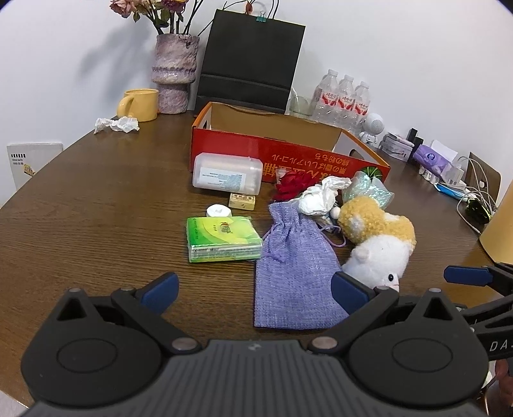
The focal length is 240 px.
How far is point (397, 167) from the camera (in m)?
0.69
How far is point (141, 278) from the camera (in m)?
0.18
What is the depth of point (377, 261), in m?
0.20
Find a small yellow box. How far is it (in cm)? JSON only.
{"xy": [241, 201], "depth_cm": 29.1}
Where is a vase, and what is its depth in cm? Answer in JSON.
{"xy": [173, 74], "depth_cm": 54.5}
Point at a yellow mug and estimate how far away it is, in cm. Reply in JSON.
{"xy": [139, 103], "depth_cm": 49.9}
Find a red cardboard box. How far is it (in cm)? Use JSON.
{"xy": [225, 135], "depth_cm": 31.7}
